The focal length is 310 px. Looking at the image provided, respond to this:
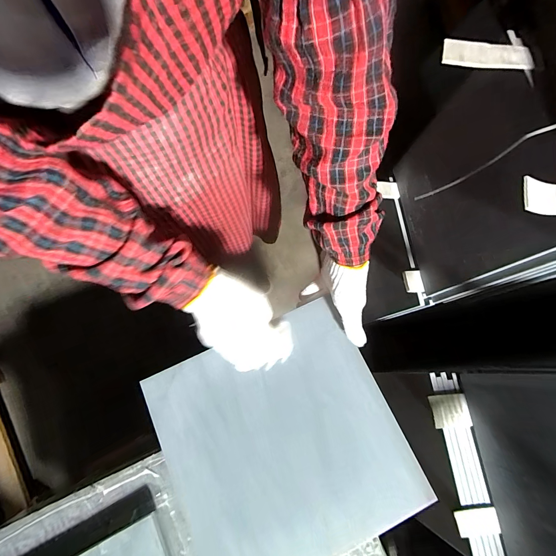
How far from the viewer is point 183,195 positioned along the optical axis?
42.6 cm

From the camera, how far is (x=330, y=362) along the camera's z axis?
44.3cm

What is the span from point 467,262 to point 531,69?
0.900 ft

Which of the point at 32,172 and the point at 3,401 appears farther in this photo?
the point at 3,401

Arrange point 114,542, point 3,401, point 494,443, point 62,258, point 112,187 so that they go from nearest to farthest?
1. point 62,258
2. point 112,187
3. point 114,542
4. point 494,443
5. point 3,401

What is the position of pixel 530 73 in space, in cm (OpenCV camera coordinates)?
(32.5, -26.3, 39.3)

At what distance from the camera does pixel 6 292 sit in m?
1.093

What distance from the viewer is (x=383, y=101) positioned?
0.235 m

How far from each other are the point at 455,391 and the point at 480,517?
0.205 meters

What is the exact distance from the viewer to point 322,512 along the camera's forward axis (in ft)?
1.284

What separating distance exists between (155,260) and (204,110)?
0.588 feet

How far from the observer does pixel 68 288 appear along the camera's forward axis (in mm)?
1150

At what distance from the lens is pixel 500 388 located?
19.63 inches

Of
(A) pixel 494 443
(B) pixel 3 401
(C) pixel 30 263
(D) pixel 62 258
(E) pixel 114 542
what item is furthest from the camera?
(C) pixel 30 263

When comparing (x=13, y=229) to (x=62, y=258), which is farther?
(x=62, y=258)

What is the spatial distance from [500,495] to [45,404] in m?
1.223

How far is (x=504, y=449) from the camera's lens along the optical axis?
1.621 ft

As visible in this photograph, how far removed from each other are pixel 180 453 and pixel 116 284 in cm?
25.5

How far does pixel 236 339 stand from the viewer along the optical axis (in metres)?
0.408

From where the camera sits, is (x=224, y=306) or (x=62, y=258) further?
(x=224, y=306)

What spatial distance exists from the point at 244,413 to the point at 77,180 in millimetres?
341

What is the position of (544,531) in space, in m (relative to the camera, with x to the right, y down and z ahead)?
(0.378, 0.360, 0.433)

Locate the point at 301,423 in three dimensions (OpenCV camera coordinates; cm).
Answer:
(3.2, 20.0, 42.0)
